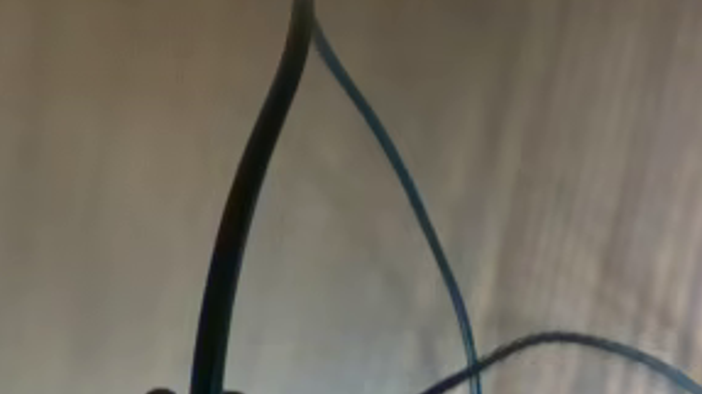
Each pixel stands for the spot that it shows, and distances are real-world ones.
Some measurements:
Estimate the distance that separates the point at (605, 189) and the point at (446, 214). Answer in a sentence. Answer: That's roughly 5.5 centimeters.
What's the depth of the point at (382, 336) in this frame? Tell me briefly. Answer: Looks like 32.5 centimeters.
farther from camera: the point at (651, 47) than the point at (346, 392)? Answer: No.
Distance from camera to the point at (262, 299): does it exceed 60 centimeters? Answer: No.
